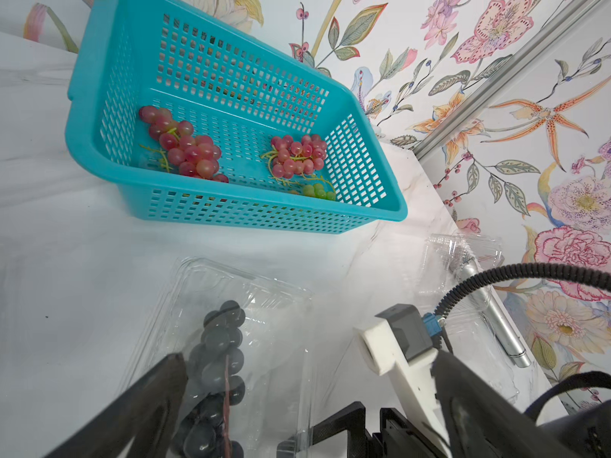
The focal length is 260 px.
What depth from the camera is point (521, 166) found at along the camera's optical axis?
0.604 meters

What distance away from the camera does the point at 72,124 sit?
0.546ft

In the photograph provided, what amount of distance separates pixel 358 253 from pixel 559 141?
54.3 centimetres

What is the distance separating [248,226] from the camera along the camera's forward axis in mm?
314

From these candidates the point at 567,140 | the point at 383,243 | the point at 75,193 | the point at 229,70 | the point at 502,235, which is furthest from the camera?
the point at 502,235

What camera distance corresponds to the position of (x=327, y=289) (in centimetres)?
34.5

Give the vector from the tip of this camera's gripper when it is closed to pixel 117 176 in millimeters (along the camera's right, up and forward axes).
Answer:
(-122, 80, 70)

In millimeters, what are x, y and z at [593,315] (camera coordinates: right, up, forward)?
(595, -166, 519)

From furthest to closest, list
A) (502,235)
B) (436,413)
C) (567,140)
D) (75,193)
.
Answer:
(502,235), (567,140), (75,193), (436,413)

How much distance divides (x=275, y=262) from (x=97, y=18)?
10.64 inches

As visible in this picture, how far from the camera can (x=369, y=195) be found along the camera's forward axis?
1.265 feet

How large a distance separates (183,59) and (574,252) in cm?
80.4

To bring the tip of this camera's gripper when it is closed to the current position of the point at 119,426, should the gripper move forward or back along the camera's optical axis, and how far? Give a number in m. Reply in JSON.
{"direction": "back", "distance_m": 0.030}

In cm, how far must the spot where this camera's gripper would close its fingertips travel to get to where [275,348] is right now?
19.1

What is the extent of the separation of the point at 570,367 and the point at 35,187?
93.0 centimetres

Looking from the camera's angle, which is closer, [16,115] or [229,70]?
[16,115]

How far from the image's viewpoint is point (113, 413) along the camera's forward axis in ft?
0.223

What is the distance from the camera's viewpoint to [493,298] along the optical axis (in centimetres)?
50.3

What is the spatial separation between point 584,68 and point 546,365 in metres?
0.611

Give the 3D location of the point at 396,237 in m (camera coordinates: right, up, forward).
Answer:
(0.177, -0.015, 0.492)

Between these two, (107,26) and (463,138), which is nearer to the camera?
(107,26)

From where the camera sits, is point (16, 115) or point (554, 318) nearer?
point (16, 115)

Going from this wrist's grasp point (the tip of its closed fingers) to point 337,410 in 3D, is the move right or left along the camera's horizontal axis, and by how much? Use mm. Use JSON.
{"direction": "right", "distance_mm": 31}

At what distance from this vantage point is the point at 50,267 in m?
0.210

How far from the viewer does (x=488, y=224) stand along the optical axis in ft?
2.171

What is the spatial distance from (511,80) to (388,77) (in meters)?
0.352

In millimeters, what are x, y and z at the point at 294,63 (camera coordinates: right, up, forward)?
(-16, 231, 377)
